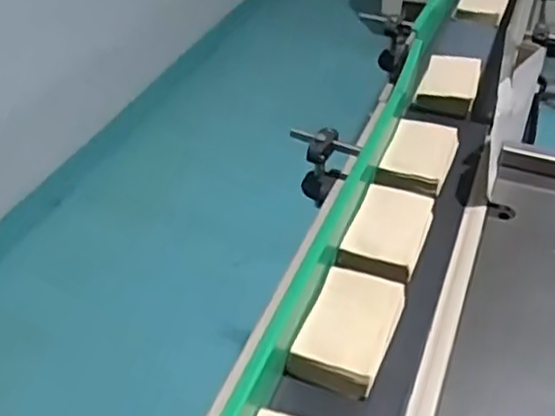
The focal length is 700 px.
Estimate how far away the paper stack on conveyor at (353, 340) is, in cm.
59.2
